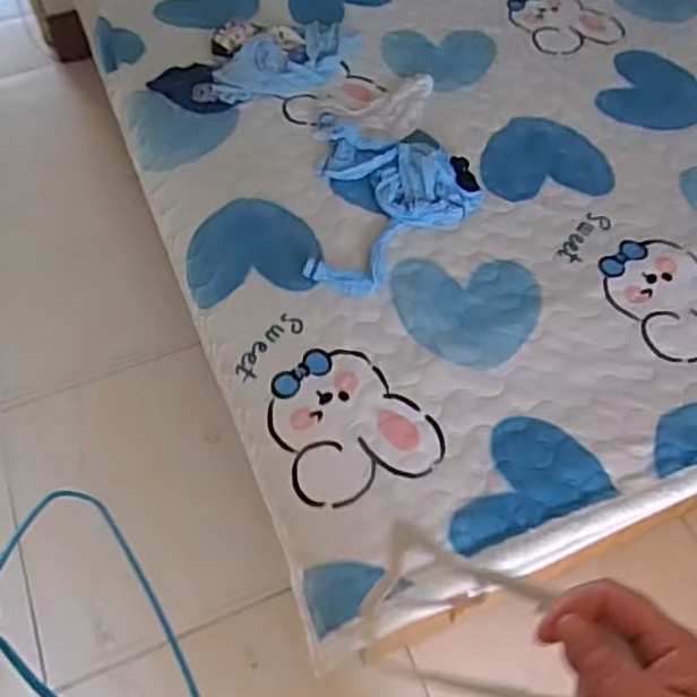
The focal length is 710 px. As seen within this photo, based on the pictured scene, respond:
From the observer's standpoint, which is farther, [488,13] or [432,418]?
[488,13]

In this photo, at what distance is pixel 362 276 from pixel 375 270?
0.084ft

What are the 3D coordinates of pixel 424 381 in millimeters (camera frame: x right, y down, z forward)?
(116, 51, 1086)

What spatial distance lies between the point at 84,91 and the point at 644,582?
2.067 meters

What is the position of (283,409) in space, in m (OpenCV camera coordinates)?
(-0.096, 0.089, 1.050)

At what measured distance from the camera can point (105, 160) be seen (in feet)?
7.123

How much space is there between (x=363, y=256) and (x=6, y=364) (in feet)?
3.030

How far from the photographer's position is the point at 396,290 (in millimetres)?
1181

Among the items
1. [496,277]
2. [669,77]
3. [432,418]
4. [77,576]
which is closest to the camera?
[432,418]

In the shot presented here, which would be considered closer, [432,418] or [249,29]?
[432,418]

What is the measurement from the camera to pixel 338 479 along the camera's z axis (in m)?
0.994

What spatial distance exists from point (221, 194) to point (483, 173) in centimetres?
48.7

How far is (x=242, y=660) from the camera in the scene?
1.260m

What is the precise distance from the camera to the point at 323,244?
4.000 ft

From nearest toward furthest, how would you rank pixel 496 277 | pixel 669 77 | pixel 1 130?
pixel 496 277 → pixel 669 77 → pixel 1 130

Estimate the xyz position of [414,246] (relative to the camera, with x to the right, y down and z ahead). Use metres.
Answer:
(0.115, -0.178, 1.240)

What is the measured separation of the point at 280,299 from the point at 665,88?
935 millimetres

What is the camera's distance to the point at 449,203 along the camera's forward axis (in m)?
1.272

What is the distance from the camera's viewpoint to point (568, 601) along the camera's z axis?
0.349 metres

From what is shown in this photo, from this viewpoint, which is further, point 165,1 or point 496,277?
point 165,1

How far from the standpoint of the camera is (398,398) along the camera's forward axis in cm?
107.1

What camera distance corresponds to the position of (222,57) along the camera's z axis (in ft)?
4.886

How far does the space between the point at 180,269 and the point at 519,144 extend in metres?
0.688
